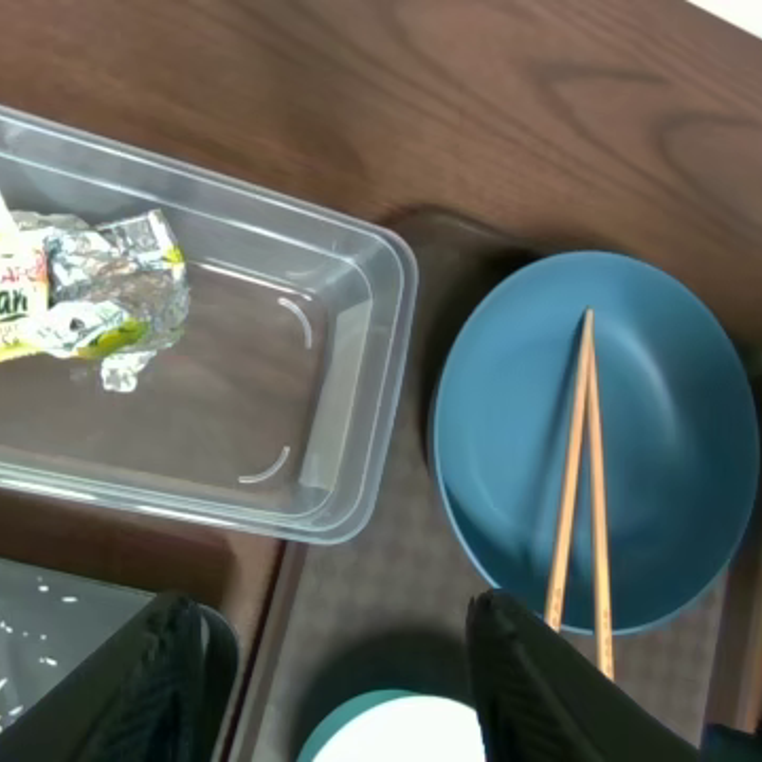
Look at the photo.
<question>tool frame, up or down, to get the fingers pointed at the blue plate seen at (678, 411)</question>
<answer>down</answer>
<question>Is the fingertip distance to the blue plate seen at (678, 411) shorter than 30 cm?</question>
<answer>no</answer>
